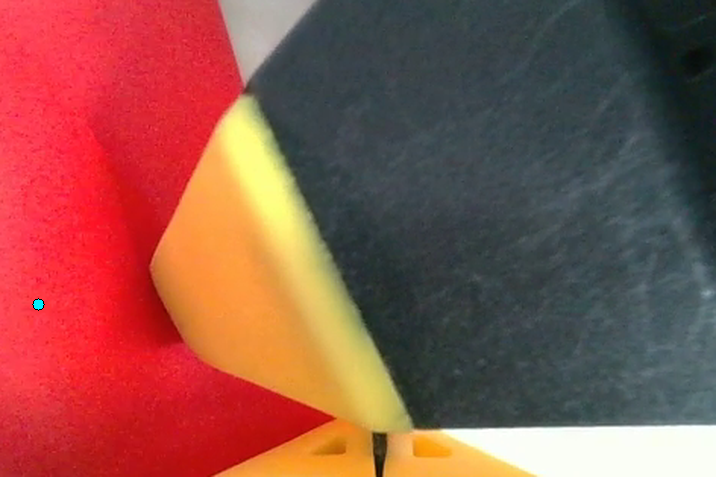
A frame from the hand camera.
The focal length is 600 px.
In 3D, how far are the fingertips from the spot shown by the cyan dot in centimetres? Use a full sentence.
Measured from the fingertips, the spot shown by the cyan dot is 5.4 cm away.
